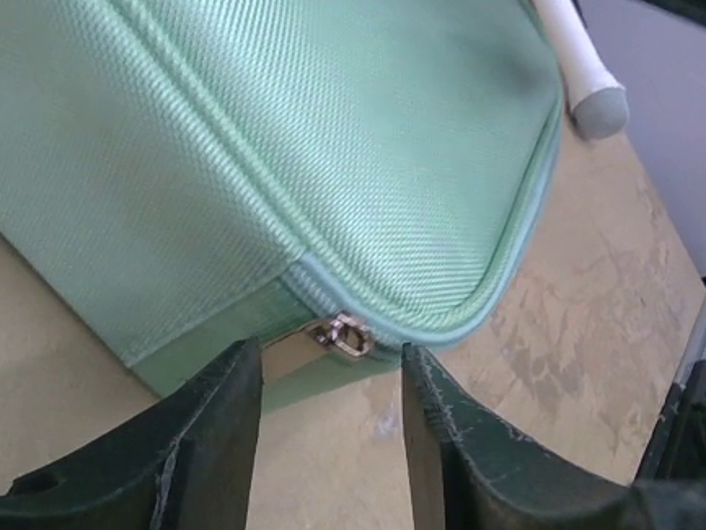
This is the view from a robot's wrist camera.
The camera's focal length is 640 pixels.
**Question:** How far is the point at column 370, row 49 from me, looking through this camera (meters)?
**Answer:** around 0.177 m

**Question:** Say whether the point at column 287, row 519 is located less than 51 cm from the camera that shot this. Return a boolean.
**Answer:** true

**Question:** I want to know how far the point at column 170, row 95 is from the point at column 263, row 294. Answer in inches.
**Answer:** around 1.9 in

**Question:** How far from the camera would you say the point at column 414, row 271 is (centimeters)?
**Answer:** around 15.6 cm

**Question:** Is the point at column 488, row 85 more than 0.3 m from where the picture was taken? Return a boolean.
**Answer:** false

